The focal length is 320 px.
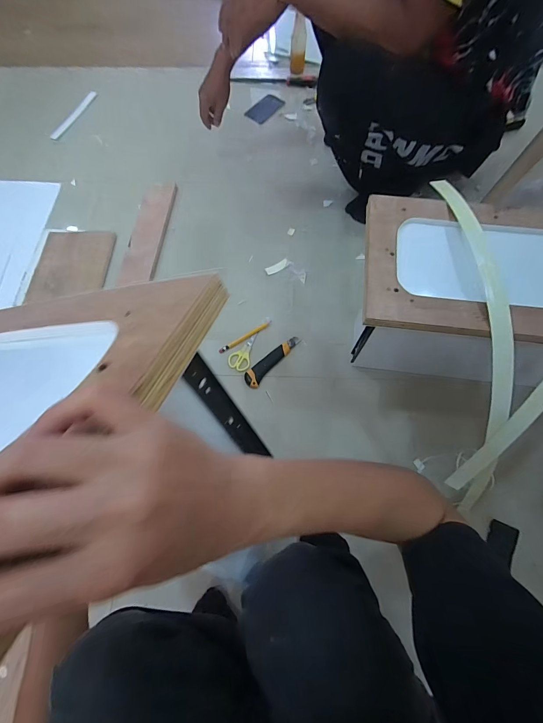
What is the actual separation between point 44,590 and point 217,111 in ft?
3.550

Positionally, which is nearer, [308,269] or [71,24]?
[308,269]

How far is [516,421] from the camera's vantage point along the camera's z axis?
0.492 metres

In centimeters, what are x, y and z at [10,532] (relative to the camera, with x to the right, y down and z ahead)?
(-8.3, 5.4, 10.2)

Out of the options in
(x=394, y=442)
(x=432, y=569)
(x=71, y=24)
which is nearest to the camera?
(x=432, y=569)

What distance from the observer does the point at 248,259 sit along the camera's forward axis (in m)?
0.868

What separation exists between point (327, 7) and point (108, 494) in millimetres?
777

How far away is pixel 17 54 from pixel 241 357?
153.2 centimetres

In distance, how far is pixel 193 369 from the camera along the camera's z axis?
258mm

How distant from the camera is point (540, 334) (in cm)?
48.0

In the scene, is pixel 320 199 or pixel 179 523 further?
pixel 320 199

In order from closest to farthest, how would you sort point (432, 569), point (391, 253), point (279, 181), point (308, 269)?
point (432, 569)
point (391, 253)
point (308, 269)
point (279, 181)

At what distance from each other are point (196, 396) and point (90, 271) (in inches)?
30.61

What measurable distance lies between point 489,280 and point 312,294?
418mm

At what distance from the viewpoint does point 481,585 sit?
259 millimetres

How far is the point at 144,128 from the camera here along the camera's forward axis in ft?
3.504

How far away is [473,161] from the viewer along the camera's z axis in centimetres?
75.1

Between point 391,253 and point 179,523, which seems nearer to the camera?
point 179,523

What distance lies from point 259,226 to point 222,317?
303 mm

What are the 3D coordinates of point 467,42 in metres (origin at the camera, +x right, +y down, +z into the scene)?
(0.365, -0.593, 0.597)

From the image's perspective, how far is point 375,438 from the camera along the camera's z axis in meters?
0.700

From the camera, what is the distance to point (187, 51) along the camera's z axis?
4.039ft

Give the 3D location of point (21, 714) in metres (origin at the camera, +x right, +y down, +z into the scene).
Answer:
(-0.244, 0.344, 0.312)
